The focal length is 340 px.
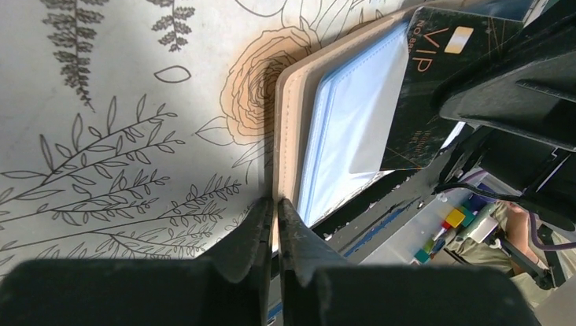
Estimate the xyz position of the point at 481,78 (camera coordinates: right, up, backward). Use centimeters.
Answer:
(8.6, 3.8, -15.1)

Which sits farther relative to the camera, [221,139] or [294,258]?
[221,139]

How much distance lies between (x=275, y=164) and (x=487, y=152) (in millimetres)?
364

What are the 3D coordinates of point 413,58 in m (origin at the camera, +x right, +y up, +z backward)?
(0.053, 0.044, -0.144)

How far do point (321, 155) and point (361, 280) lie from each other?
0.350ft

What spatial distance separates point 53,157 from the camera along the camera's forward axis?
0.072 m

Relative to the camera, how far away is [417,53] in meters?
0.142

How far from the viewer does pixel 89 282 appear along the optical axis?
0.032m

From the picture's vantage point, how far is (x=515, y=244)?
1.215 m

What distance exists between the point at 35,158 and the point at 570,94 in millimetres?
201

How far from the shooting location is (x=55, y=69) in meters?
0.063

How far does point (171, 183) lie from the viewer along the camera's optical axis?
0.337ft

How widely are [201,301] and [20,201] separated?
62mm

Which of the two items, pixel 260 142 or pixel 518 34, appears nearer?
pixel 260 142

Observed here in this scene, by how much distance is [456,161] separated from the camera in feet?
1.197

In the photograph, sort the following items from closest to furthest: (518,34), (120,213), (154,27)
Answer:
(154,27) → (120,213) → (518,34)

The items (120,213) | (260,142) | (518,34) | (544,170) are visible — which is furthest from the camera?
(544,170)

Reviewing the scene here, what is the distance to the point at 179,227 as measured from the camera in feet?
0.392

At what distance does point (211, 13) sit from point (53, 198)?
5.7cm

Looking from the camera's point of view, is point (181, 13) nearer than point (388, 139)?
Yes

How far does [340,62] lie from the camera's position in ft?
0.379

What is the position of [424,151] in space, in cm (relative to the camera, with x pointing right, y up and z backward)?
(7.5, 0.6, -18.9)

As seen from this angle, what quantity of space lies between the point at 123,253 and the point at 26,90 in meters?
0.063
